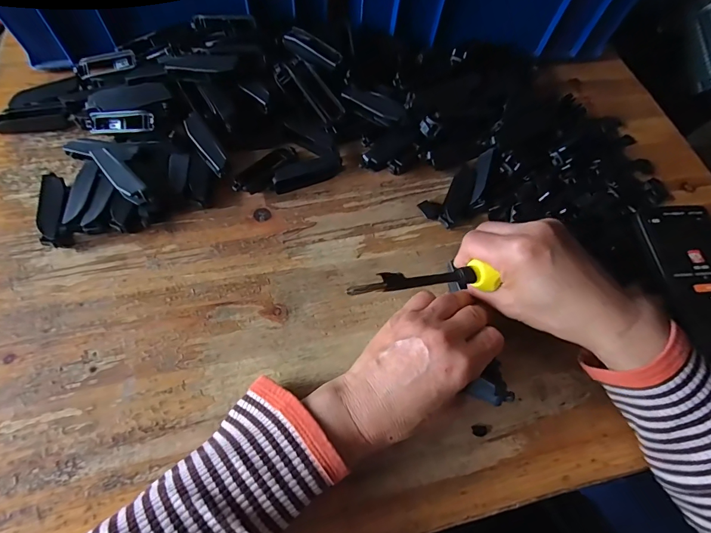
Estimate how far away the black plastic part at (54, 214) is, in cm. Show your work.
Edge pixels: (49, 173), (57, 247)
Actual size ~ 6.4 cm
Size in pixels = sqrt((57 - 49)**2 + (247 - 173)**2) = 74 px
Focal length ~ 370 px
Depth = focal length * actual size / size in pixels = 370 * 6.4 / 74 = 32.0 cm
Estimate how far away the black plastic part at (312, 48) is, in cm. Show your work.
Edge pixels: (284, 34), (339, 65)
Actual size ~ 6.4 cm
Size in pixels = sqrt((339 - 284)**2 + (65 - 34)**2) = 63 px
Depth = focal length * actual size / size in pixels = 370 * 6.4 / 63 = 37.6 cm
